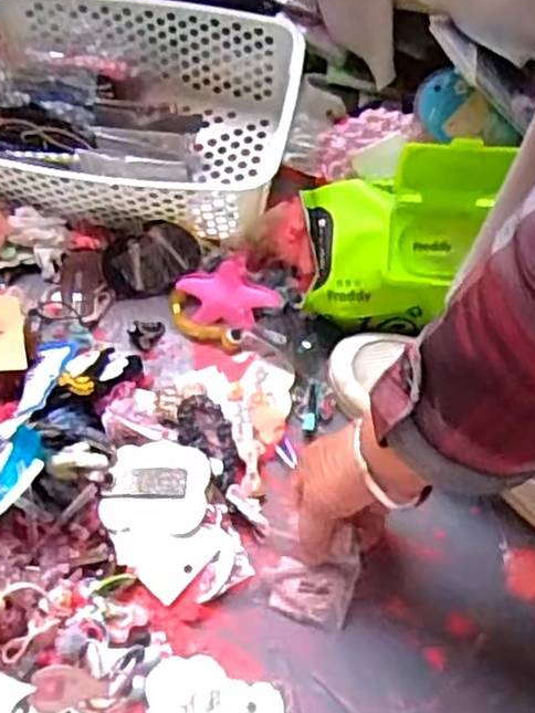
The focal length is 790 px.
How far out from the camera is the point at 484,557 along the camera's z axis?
603 mm

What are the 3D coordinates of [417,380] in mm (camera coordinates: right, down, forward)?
(76, 12, 406)

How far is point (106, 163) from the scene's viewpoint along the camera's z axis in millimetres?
680

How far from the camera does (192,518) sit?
57.0cm

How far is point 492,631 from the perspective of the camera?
1.907 feet

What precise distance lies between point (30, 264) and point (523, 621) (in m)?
0.489

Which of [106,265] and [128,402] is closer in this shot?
[128,402]

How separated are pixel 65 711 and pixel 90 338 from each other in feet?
0.937

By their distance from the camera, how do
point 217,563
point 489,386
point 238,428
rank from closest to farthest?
point 489,386 < point 217,563 < point 238,428

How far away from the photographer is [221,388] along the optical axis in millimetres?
644

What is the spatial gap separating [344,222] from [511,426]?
0.970ft

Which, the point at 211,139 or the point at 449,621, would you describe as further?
the point at 211,139

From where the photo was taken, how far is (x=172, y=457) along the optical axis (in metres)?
0.588

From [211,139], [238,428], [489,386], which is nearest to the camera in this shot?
[489,386]

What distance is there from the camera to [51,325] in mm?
657

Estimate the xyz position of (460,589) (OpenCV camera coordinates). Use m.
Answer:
(0.141, 0.171, 0.591)

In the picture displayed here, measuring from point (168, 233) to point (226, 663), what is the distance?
0.333m

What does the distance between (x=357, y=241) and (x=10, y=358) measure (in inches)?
11.29

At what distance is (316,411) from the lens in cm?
63.3

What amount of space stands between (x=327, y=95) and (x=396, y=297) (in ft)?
0.734

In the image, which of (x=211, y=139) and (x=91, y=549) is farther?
(x=211, y=139)

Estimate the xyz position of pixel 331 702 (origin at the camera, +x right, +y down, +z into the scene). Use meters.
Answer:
(0.043, 0.234, 0.544)

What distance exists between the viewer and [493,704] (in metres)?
0.559
